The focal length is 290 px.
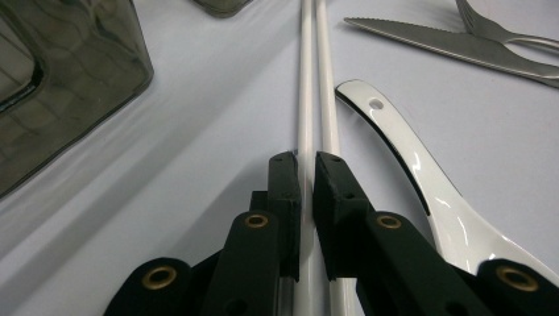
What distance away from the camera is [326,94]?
0.402 feet

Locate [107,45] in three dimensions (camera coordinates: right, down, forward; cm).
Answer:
(-5.6, -3.7, 9.2)

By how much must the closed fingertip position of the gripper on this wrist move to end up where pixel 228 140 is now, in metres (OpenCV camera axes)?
(-0.031, -0.015, 0.006)

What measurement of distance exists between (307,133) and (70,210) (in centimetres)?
8.9

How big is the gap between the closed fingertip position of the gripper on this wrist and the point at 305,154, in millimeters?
12

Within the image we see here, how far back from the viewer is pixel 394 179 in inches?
4.99

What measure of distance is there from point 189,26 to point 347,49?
0.264ft

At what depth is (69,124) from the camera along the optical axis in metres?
0.099

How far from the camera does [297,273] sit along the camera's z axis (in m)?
0.081

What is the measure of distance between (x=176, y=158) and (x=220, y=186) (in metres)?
0.021

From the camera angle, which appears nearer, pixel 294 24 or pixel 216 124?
pixel 216 124

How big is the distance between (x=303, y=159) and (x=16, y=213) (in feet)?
0.326

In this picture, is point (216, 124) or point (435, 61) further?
point (435, 61)

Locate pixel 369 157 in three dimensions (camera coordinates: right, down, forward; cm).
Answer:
(4.0, 0.0, 12.7)

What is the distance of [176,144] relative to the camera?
11.5 cm

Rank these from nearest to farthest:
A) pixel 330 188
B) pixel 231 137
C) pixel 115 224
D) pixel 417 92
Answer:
pixel 330 188, pixel 115 224, pixel 231 137, pixel 417 92

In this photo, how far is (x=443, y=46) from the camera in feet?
0.522

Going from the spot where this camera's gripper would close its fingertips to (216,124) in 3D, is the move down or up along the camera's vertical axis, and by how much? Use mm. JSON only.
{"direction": "up", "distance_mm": 22}

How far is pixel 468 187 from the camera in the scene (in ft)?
0.433

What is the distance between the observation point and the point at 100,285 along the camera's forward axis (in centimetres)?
9.3

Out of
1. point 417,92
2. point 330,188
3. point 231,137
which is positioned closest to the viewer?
point 330,188

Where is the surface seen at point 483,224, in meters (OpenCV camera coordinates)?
(0.071, 0.023, 0.099)

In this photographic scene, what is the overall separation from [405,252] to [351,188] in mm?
23

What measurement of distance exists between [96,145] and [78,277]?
0.047m

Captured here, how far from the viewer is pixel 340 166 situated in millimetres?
90

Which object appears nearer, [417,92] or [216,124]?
[216,124]

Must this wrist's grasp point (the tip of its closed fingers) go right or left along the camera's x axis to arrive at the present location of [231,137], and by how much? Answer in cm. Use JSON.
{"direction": "left", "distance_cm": 3.0}
